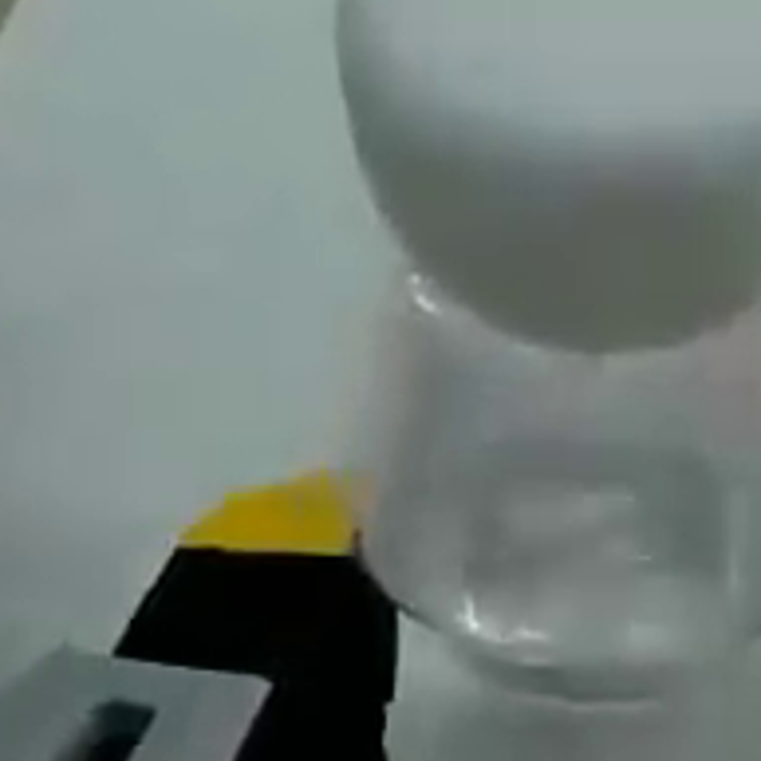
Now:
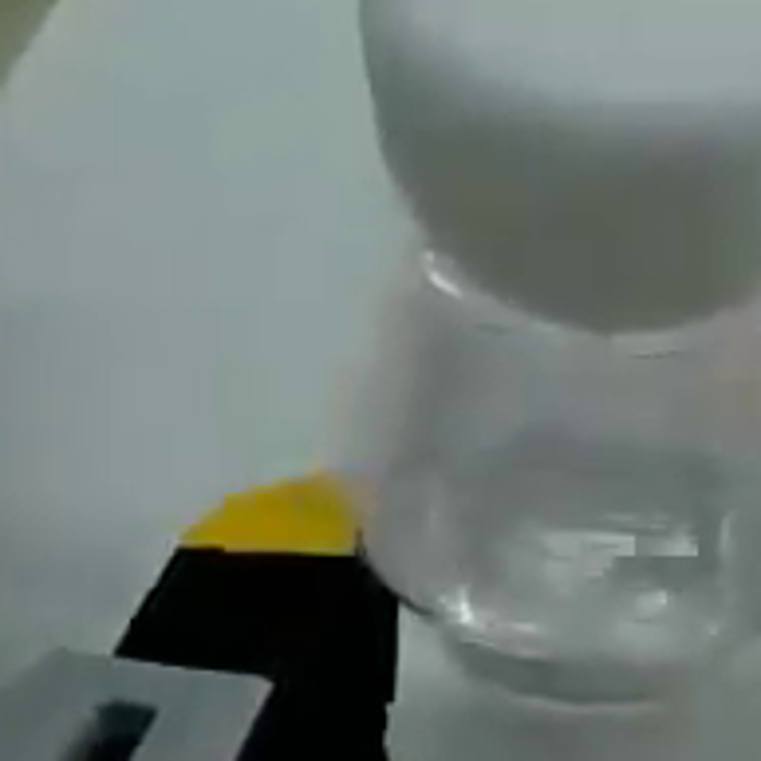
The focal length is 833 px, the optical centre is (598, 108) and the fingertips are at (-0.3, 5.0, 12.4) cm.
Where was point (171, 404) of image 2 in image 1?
[152, 404]
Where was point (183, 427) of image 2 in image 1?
[166, 426]
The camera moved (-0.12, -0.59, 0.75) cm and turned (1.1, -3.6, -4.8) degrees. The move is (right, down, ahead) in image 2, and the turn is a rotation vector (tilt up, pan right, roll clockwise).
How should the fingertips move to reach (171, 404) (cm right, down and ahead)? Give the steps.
Match in image 1: (152, 404)
Lens distortion: too large to triangulate
Depth: about 19.7 cm
Right of the camera: about -11.7 cm
Down from the camera: about 8.1 cm
From the fingertips = (right, down, depth) - fingertips = (-11.7, 8.1, 19.7) - (-0.3, 5.0, 12.4) = (-11.4, 3.1, 7.3) cm
Is that point where the fingertips would close? no
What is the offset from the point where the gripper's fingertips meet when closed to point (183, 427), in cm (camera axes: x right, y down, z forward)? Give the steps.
Match in image 1: (166, 426)
Lens distortion: too large to triangulate
Depth: about 19.2 cm
Right of the camera: about -11.1 cm
Down from the camera: about 8.6 cm
From the fingertips = (right, down, depth) - fingertips = (-11.1, 8.6, 19.2) - (-0.3, 5.0, 12.4) = (-10.8, 3.6, 6.8) cm
Is that point where the fingertips would close? no
